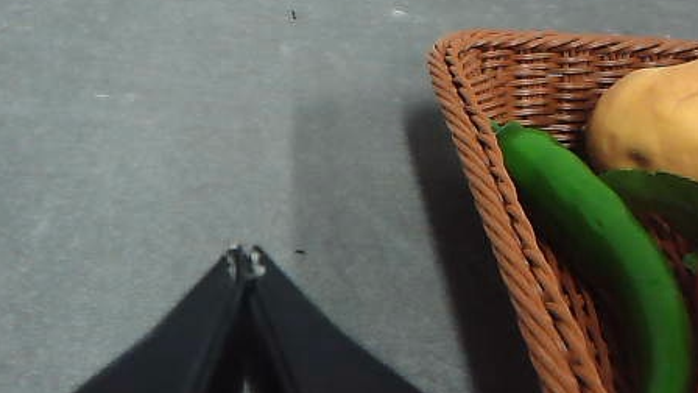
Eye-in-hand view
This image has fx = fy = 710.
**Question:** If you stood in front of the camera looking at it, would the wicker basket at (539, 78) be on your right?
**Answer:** no

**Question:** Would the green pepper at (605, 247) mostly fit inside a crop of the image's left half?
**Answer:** no

